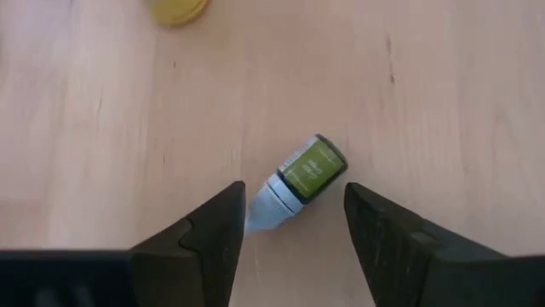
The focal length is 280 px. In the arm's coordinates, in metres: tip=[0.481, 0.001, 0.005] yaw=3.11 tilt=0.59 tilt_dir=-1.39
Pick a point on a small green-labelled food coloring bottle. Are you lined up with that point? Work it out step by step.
Small green-labelled food coloring bottle: pixel (306, 173)
Going straight down, the gripper lands at: (299, 200)
Error right in the picture ≈ 0.003 m
Error up in the picture ≈ 0.009 m
Picture right, in the arm's axes = (cos(yaw), sin(yaw)) = (cos(3.11), sin(3.11)) = (-1.000, 0.032)
Picture up, in the arm's axes = (-sin(yaw), cos(yaw)) = (-0.032, -1.000)
Move = error right · picture right + error up · picture up = 0.003 · (-1.000, 0.032) + 0.009 · (-0.032, -1.000) = (-0.003, -0.009) m
Goal = tip + move = (0.481, 0.001) + (-0.003, -0.009) = (0.478, -0.008) m
Length of the move = √((-0.003)² + (-0.009)²) = 0.009 m
Lined up (within 0.02 m)? 0.009 < 0.02, so yes
